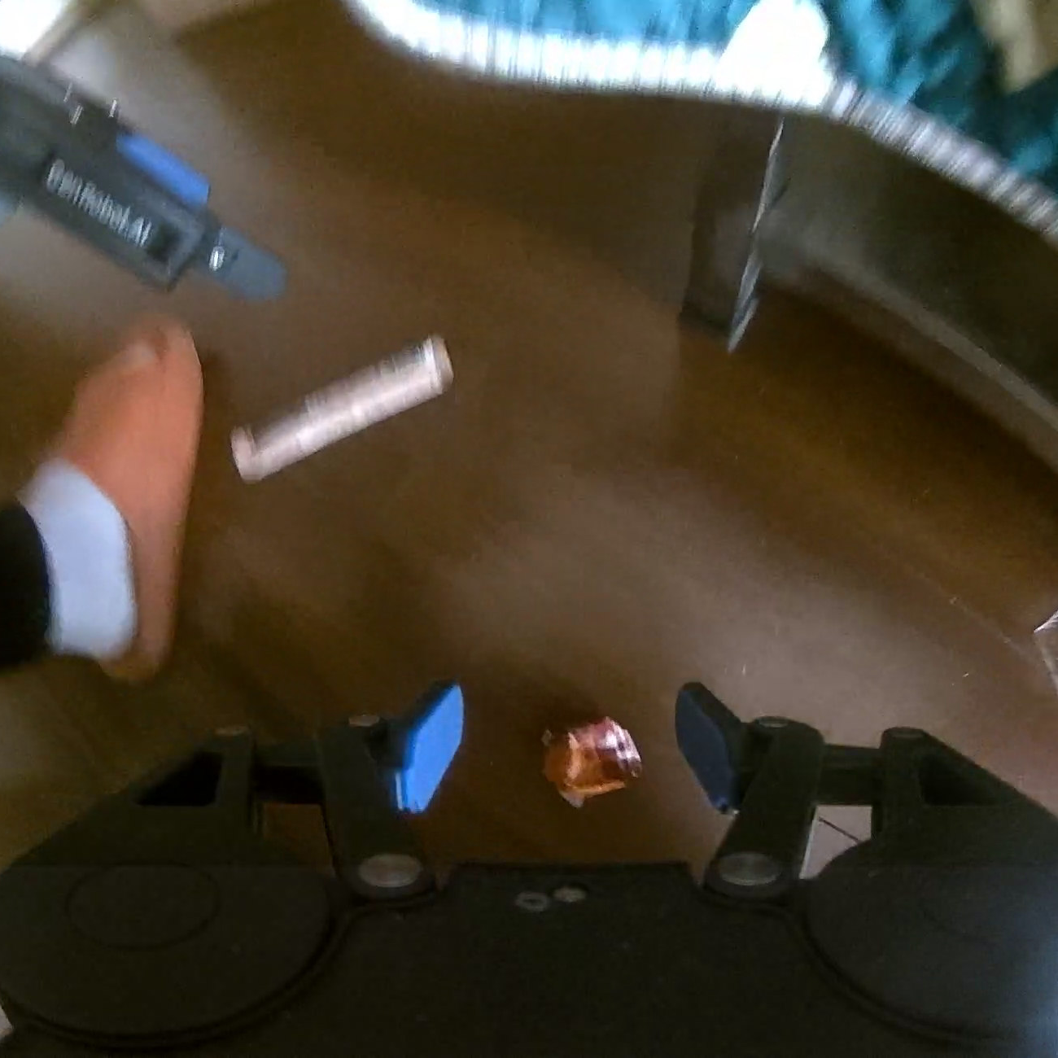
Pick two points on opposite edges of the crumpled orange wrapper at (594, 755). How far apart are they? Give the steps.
True size ≈ 4.5 cm
Endpoints: (545, 777), (633, 739)
Size in pixels = √((633 - 545)² + (777 - 739)²) = 96 px
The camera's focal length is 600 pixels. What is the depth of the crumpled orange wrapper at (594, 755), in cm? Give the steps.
Depth = focal length · true size / size in pixels = 600 · 4.5 / 96 = 28.1 cm
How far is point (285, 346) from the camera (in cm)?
35.2
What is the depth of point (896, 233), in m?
0.21
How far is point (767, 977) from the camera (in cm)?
4.2
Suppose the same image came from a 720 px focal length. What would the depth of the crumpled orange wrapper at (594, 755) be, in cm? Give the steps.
Depth = focal length · true size / size in pixels = 720 · 4.5 / 96 = 33.8 cm
